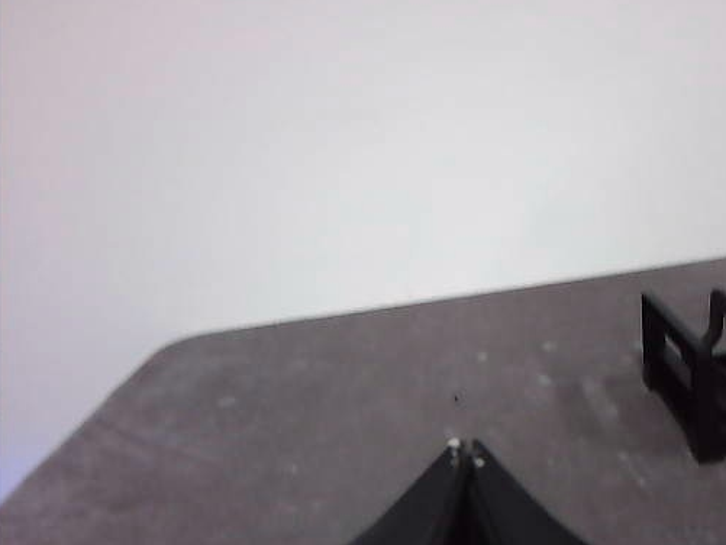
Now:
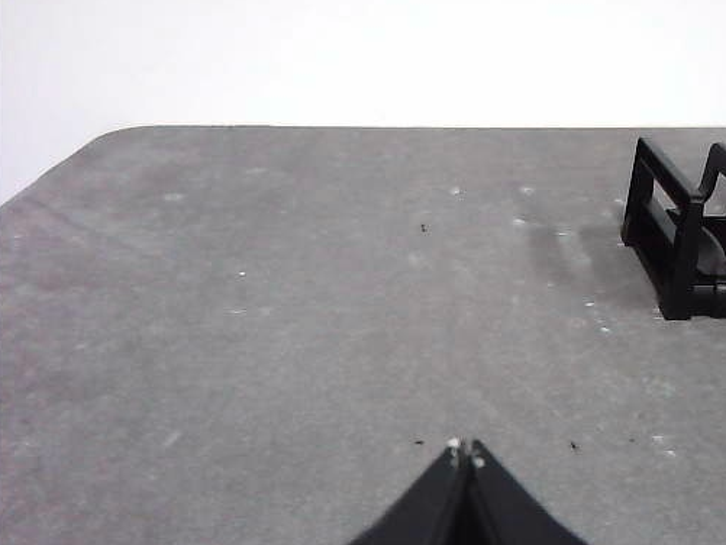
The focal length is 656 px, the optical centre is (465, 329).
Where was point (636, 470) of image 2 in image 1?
out of view
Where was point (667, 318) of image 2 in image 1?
[700, 462]
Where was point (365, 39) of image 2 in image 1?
[386, 232]
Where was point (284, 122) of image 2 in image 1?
[321, 312]
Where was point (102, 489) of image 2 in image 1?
out of view
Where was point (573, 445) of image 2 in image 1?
out of view
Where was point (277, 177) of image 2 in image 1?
[319, 367]
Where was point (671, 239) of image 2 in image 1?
[688, 386]
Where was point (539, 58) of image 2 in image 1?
[544, 224]
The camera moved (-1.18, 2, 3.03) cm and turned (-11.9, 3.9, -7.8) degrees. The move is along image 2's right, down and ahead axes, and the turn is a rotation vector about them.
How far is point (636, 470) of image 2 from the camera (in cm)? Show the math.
Match in image 1: out of view, so can't triangulate
Depth by eye ≈ 29.8 cm
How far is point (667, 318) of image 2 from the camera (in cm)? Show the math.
Match in image 1: (700, 462)
Lens distortion: small
With the camera's turn undone = (700, 462) rotated by (11.9, -3.9, 7.8) degrees = (636, 349)
Disparity in x = 636 - 667 = -31 px
Pixels from centre = 636 - 465 = 171 px
Depth = (focal length × move right - pixels from centre × move ahead) / disparity = (656 × (-1.18) - 171 × 3.03) / (-31) = (-774.08 - 518.13) / (-31) = -1292.21 / (-31) = 41.7 cm
